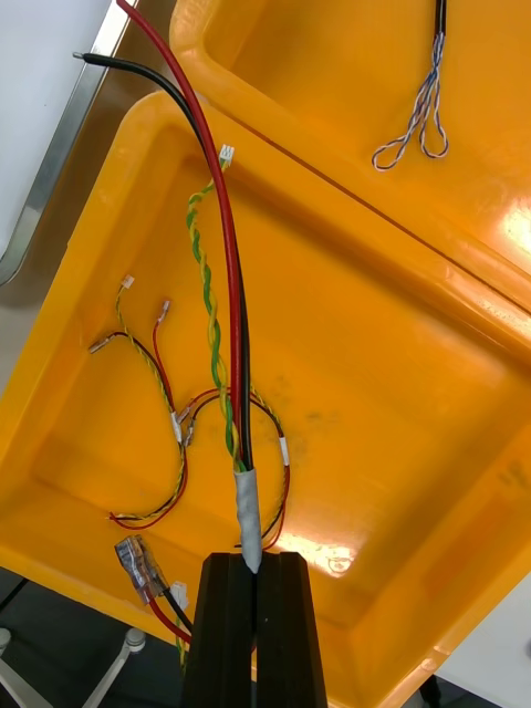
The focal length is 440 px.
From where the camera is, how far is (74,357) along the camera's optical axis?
299 millimetres

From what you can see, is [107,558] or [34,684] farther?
[34,684]

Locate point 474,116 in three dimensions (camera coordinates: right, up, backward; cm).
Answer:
(13.0, 14.2, -25.9)

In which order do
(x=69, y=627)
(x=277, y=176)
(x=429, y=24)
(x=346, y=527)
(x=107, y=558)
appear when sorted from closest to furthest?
(x=277, y=176), (x=429, y=24), (x=107, y=558), (x=346, y=527), (x=69, y=627)

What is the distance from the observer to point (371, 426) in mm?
321

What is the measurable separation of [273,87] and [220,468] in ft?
0.85

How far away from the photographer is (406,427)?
0.32m

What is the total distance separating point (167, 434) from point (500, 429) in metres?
0.25

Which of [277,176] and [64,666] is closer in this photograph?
[277,176]

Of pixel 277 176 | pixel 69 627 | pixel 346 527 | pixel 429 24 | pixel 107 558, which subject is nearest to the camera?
pixel 277 176

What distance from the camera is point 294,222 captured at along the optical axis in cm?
28.0

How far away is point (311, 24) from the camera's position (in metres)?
0.25

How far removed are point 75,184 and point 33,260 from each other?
0.06m

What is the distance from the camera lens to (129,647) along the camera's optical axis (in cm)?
128.5

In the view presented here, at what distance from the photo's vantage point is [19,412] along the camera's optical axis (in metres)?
0.25

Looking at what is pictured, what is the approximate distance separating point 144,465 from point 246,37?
29.1 cm

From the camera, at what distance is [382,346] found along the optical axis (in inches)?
11.94

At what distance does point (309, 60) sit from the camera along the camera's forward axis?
0.826ft

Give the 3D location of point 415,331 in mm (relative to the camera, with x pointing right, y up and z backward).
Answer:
(110, 15, -300)

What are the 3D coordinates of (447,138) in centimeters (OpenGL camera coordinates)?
(11.6, 13.0, -26.2)

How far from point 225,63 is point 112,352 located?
193 millimetres

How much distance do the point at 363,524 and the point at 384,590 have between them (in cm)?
6.9
